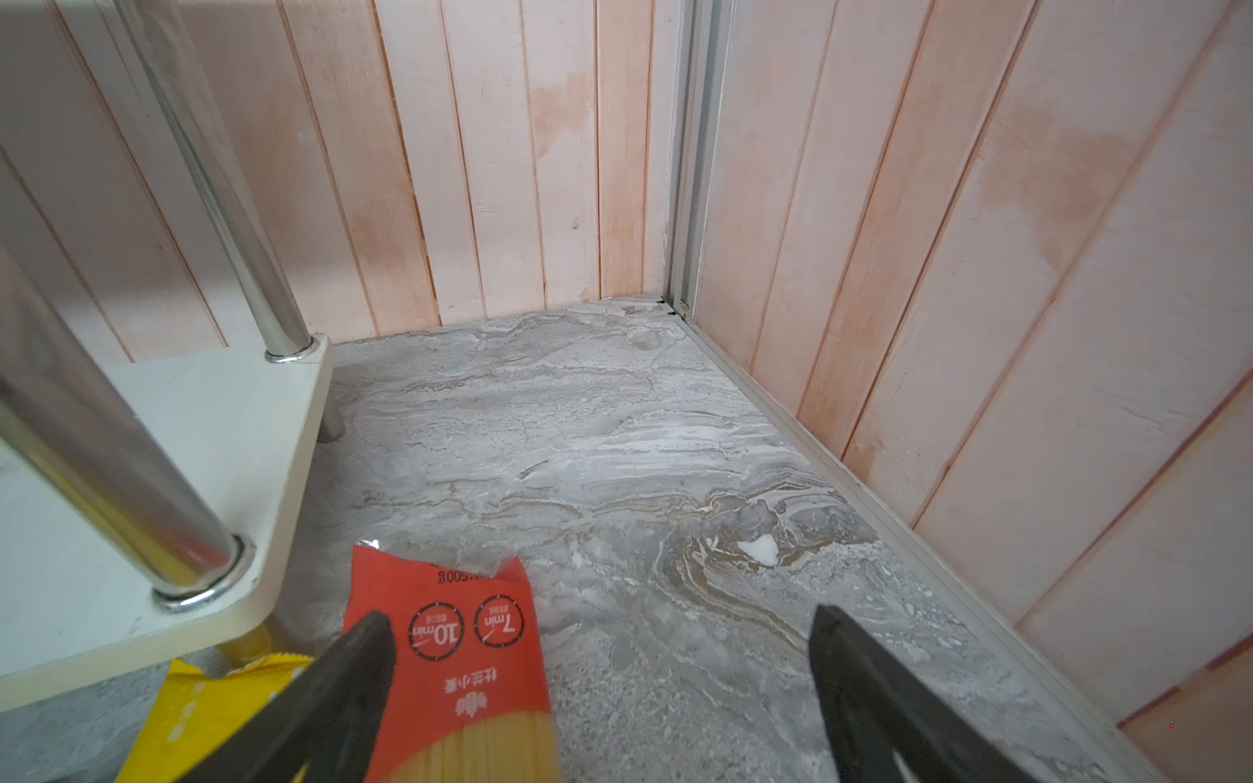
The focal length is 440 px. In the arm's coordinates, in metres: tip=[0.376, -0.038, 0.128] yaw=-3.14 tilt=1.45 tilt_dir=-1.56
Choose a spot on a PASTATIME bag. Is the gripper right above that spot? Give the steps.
PASTATIME bag: pixel (467, 719)
Going straight down, the gripper lands: below the picture
Error right in the picture ~ -0.047 m
Error up in the picture ~ 0.018 m
Picture right, in the arm's axes = (cos(yaw), sin(yaw)) = (cos(-3.14), sin(-3.14)) = (-1.000, -0.002)
Picture up, in the arm's axes = (-sin(yaw), cos(yaw)) = (0.002, -1.000)
Move = error right * picture right + error up * picture up = -0.047 * (-1.000, -0.002) + 0.018 * (0.002, -1.000) = (0.047, -0.018) m
New position = tip + move = (0.376, -0.038) + (0.047, -0.018) = (0.423, -0.056) m
Distance to move = sqrt(0.047**2 + (-0.018)**2) = 0.050 m
Lined up (within 0.02 m)? 0.050 >= 0.02, so no
